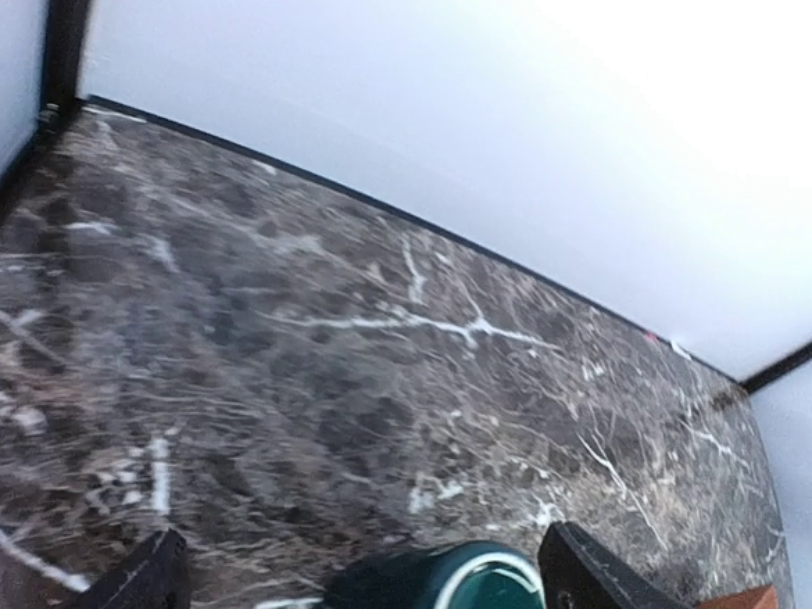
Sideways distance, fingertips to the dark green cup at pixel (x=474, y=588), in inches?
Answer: Right: 1.7 inches
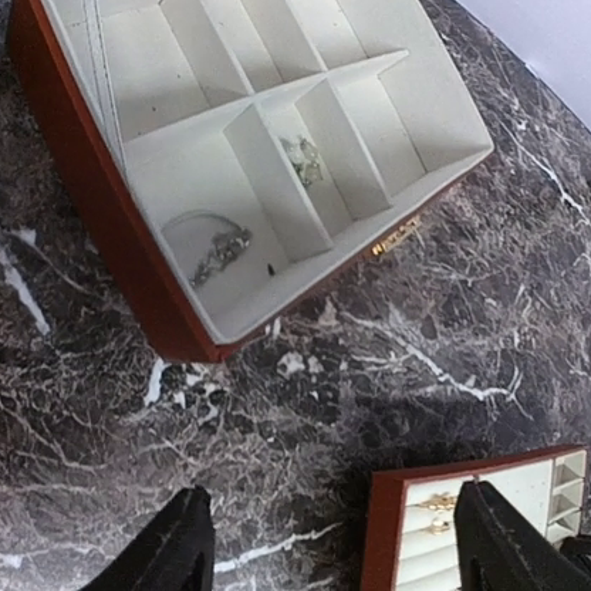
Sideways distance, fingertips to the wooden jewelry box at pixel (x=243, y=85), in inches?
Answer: Left: 1.6 inches
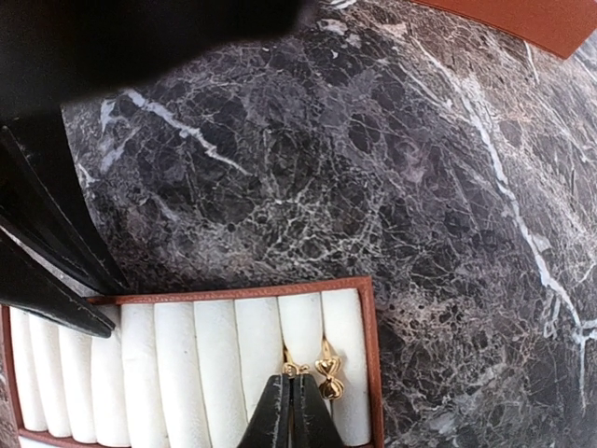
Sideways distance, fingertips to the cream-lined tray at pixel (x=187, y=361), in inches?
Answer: Left: 1.3 inches
